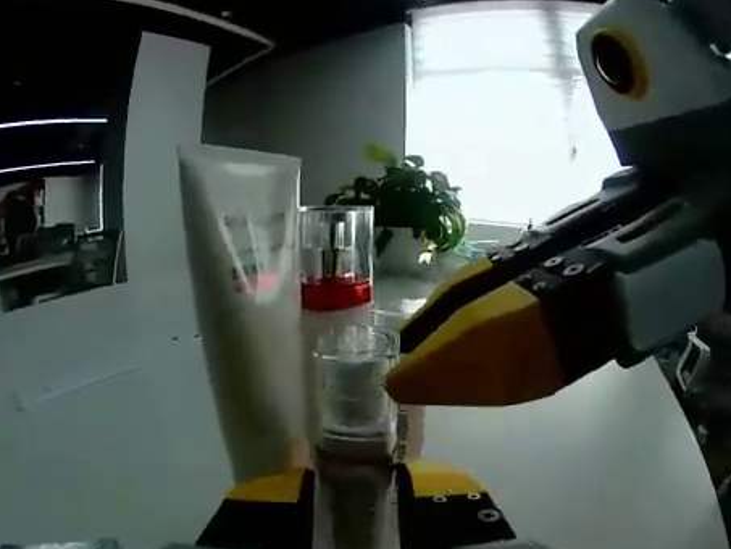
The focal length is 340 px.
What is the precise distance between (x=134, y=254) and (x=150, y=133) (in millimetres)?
970

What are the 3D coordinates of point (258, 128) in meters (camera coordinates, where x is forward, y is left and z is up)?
(3.027, 1.026, 1.456)

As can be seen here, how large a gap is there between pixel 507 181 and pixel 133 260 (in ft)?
9.117

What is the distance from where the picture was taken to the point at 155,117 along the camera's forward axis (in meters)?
2.139

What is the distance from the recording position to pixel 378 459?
9.7cm

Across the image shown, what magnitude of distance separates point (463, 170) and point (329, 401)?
2.425 metres

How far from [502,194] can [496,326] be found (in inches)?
92.73

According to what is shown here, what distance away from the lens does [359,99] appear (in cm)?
252.3

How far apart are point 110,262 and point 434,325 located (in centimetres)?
199.8

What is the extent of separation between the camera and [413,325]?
124mm

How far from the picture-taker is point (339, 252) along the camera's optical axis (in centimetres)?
16.3

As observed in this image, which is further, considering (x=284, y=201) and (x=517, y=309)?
(x=284, y=201)

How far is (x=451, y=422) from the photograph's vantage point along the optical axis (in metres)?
0.254

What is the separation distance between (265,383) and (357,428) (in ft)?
0.140

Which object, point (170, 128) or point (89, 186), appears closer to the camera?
point (170, 128)

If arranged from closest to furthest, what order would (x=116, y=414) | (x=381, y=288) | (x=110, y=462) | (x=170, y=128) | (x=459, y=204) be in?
(x=110, y=462), (x=116, y=414), (x=381, y=288), (x=459, y=204), (x=170, y=128)

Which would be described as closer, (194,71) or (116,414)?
(116,414)

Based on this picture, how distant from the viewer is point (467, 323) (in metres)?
0.080

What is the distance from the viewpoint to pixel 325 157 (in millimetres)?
2717

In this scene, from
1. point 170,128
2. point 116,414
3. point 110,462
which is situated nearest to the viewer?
point 110,462

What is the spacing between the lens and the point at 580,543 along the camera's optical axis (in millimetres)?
116

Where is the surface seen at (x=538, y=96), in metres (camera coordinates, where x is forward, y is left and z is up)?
(1.914, -1.190, 1.264)

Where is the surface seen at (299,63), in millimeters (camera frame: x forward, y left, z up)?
(2741, 599, 2008)
